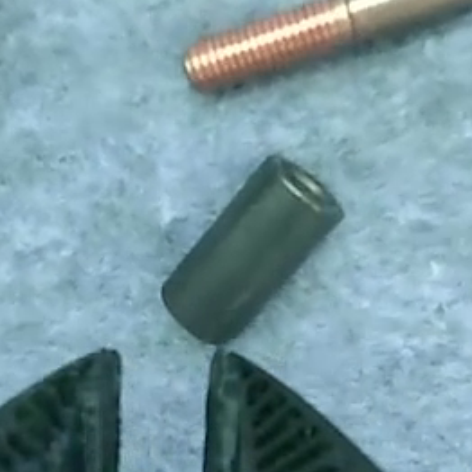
Please work out how wide the dark sleeve is. 1.7 cm.
Along its longest axis, how long is the dark sleeve? 3.8 cm.
